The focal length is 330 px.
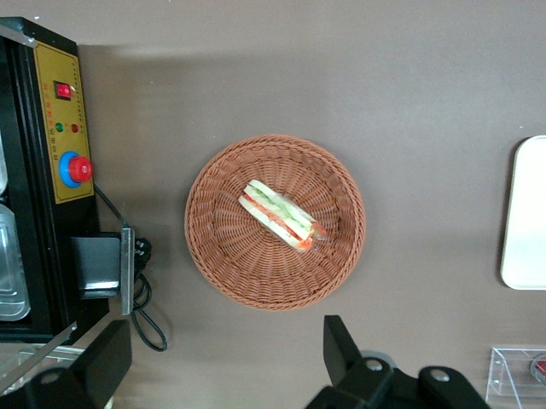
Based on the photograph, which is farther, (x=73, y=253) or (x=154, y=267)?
(x=154, y=267)

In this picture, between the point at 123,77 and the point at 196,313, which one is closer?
the point at 123,77

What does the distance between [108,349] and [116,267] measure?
49.3 cm

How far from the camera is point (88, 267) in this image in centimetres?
55.8

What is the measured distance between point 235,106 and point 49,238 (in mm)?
351

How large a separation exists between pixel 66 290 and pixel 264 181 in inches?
14.12

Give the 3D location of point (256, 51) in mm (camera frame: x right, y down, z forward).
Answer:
(-31, -257, 538)

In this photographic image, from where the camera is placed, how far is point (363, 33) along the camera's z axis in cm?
52.3

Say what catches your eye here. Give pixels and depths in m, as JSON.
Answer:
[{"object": "sandwich", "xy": [279, 214], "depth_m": 0.488}, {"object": "basket", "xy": [214, 256], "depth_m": 0.580}]

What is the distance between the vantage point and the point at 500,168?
0.55 meters

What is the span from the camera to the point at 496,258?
0.58 metres

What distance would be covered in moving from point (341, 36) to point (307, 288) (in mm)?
419

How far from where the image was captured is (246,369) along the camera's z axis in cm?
65.4

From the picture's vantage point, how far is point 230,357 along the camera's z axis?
0.65 m

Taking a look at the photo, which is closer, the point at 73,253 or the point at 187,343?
the point at 73,253

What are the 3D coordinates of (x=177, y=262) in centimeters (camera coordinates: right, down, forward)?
(-18.4, 10.1, 61.9)

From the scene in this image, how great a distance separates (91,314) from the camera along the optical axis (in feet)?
1.92

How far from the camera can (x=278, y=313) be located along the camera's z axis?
626 millimetres
